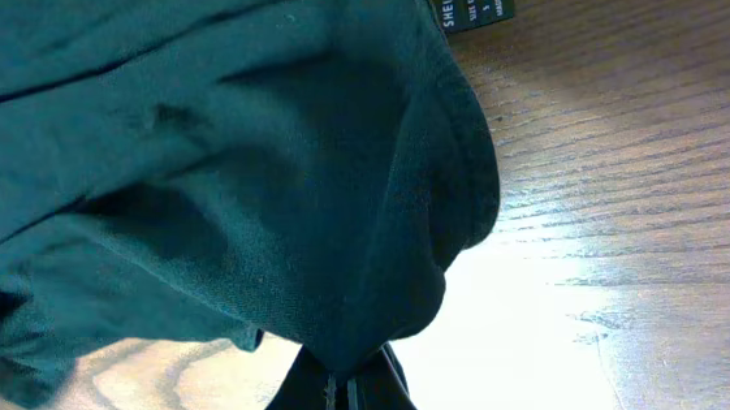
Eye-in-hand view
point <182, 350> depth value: 0.277 meters.
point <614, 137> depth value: 0.158 meters.
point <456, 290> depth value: 0.195 meters.
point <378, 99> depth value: 0.185 meters.
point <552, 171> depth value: 0.169 meters.
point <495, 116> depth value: 0.172 meters.
